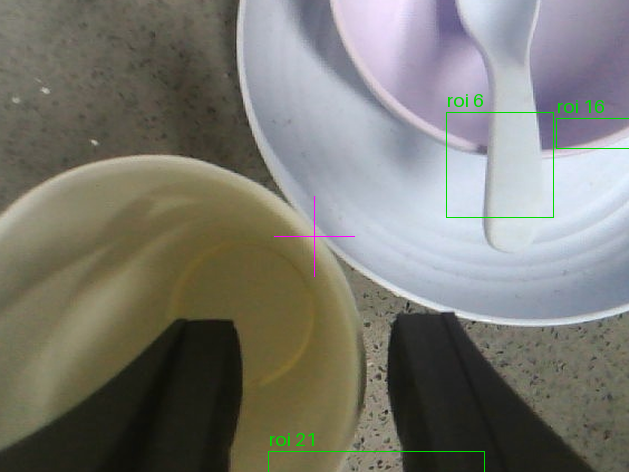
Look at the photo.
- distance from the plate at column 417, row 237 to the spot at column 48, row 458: 18.5 cm
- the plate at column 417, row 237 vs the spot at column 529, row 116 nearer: the spot at column 529, row 116
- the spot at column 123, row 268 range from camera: 16.1 cm
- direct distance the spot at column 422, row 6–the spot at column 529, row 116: 8.8 cm
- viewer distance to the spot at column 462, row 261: 23.0 cm
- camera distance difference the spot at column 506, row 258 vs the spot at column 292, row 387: 6.6 cm
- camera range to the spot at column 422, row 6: 23.5 cm
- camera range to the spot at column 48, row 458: 6.7 cm
